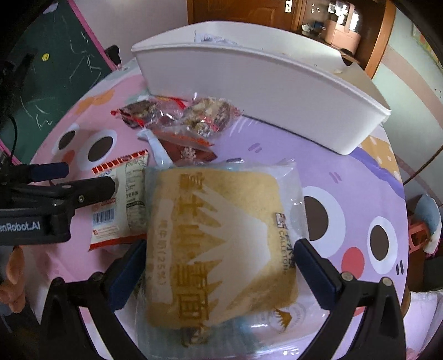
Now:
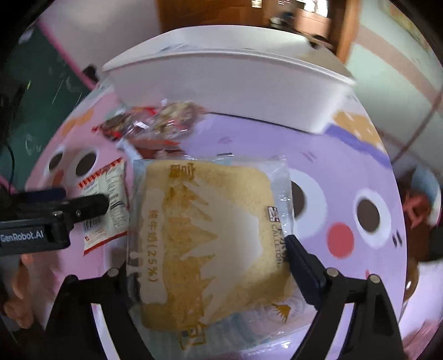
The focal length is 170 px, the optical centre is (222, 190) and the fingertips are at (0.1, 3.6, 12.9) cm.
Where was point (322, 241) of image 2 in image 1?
[336, 262]
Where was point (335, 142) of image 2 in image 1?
[359, 166]
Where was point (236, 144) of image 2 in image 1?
[265, 153]
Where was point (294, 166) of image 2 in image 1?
[320, 185]
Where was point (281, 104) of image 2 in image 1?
[314, 119]
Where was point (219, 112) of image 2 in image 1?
[252, 116]
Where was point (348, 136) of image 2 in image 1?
[370, 161]
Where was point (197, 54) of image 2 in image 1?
[233, 51]
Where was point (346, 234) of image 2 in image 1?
[358, 258]
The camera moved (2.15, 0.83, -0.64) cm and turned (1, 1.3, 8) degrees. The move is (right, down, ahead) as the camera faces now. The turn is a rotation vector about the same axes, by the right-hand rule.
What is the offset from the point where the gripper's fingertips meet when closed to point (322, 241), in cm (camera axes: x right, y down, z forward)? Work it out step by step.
Same point in image 1: (336, 262)
Lens distortion: too large to triangulate
Depth by eye ≈ 12.2 cm
Right of the camera ≈ 8.5 cm
Down from the camera ≈ 4.4 cm
Offset = (right, down, depth) - fingertips = (8.5, 4.4, 12.2) - (0.1, 3.6, 12.9) = (8.4, 0.8, -0.7) cm
If I closed now, would that point be between the fingertips? no
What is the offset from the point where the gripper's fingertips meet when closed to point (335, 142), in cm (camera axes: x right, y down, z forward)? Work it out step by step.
Same point in image 1: (359, 166)
Lens distortion: too large to triangulate
Depth by eye ≈ 17.3 cm
Right of the camera ≈ 14.3 cm
Down from the camera ≈ -6.1 cm
Offset = (right, down, depth) - fingertips = (14.3, -6.1, 17.3) - (0.1, 3.6, 12.9) = (14.2, -9.7, 4.4) cm
If I closed now, would that point be between the fingertips? no
